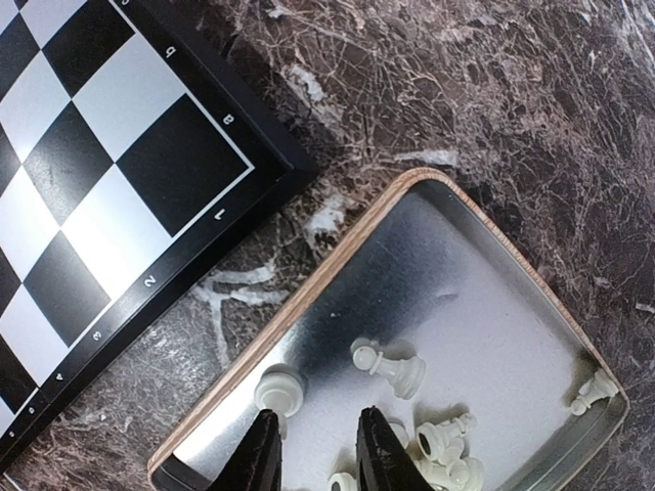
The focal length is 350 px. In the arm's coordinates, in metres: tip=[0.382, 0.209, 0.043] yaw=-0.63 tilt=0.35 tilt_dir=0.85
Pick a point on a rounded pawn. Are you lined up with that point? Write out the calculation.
Rounded pawn: pixel (403, 373)
Going straight down, the gripper lands at: (316, 381)
Error right in the picture ≈ 0.031 m
Error up in the picture ≈ 0.004 m
Picture right, in the arm's axes = (cos(yaw), sin(yaw)) = (cos(-0.63), sin(-0.63)) = (0.808, -0.589)
Picture up, in the arm's axes = (-sin(yaw), cos(yaw)) = (0.589, 0.808)
Move = error right * picture right + error up * picture up = 0.031 * (0.808, -0.589) + 0.004 * (0.589, 0.808) = (0.027, -0.015) m
New position = tip + move = (0.382, 0.209) + (0.027, -0.015) = (0.409, 0.194) m
Distance to move = sqrt(0.027^2 + (-0.015)^2) = 0.031 m
Lined up (within 0.02 m)? 0.031 >= 0.02, so no
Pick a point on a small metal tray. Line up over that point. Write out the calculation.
Small metal tray: pixel (426, 280)
Going straight down, the gripper lands at: (316, 381)
Error right in the picture ≈ 0.038 m
Error up in the picture ≈ 0.038 m
Picture right, in the arm's axes = (cos(yaw), sin(yaw)) = (cos(-0.63), sin(-0.63)) = (0.808, -0.589)
Picture up, in the arm's axes = (-sin(yaw), cos(yaw)) = (0.589, 0.808)
Move = error right * picture right + error up * picture up = 0.038 * (0.808, -0.589) + 0.038 * (0.589, 0.808) = (0.053, 0.008) m
New position = tip + move = (0.382, 0.209) + (0.053, 0.008) = (0.435, 0.217) m
Distance to move = sqrt(0.053^2 + 0.008^2) = 0.054 m
Lined up before the move (within 0.02 m)? 0.054 >= 0.02, so no
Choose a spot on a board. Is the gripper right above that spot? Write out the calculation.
Board: pixel (144, 161)
Going straight down, the gripper lands at: (316, 381)
Error right in the picture ≈ -0.053 m
Error up in the picture ≈ 0.078 m
Picture right, in the arm's axes = (cos(yaw), sin(yaw)) = (cos(-0.63), sin(-0.63)) = (0.808, -0.589)
Picture up, in the arm's axes = (-sin(yaw), cos(yaw)) = (0.589, 0.808)
Move = error right * picture right + error up * picture up = -0.053 * (0.808, -0.589) + 0.078 * (0.589, 0.808) = (0.003, 0.094) m
New position = tip + move = (0.382, 0.209) + (0.003, 0.094) = (0.385, 0.303) m
Distance to move = sqrt(0.003^2 + 0.094^2) = 0.094 m
Lined up (within 0.02 m)? 0.094 >= 0.02, so no
